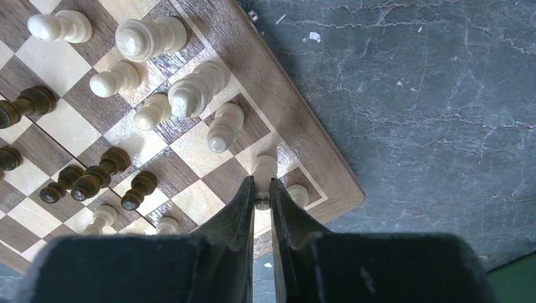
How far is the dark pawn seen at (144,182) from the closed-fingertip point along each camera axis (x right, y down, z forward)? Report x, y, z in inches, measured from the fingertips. (-3.1, 0.1, 1.1)
